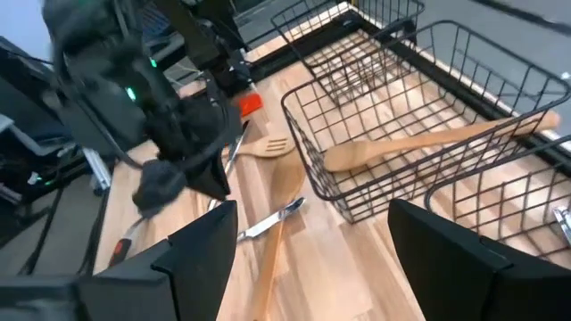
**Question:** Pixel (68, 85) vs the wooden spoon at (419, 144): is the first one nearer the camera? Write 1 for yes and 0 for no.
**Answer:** 1

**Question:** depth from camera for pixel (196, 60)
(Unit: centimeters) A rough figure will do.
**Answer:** 65 cm

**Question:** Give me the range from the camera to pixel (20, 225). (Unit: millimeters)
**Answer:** 2320 mm

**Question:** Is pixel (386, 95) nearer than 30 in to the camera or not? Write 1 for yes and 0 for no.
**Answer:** 1

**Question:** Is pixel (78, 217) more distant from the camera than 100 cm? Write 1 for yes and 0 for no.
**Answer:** 1

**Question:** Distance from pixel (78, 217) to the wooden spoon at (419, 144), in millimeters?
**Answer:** 2495 mm

